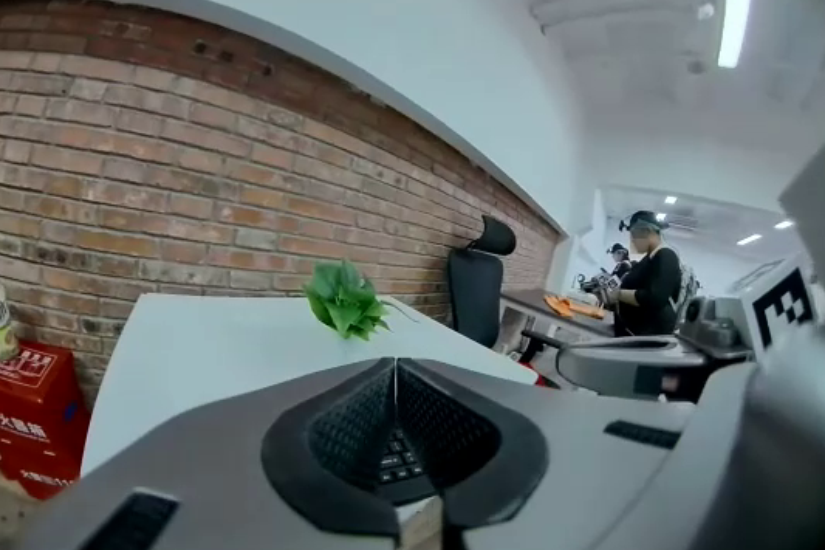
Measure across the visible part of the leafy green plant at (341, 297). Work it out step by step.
Real size ≈ 13.1 cm
Edges: (315, 271), (374, 330)
Apparent size = √((374 - 315)² + (330 - 271)²) = 83 px
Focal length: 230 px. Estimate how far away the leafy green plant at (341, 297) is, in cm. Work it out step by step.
Depth = focal length · real size / apparent size = 230 · 13.1 / 83 = 36.3 cm
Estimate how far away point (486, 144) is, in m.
0.918
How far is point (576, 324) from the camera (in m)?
1.088
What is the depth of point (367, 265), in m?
0.827
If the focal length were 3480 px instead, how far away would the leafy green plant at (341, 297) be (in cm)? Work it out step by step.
Depth = focal length · real size / apparent size = 3480 · 13.1 / 83 = 549.3 cm
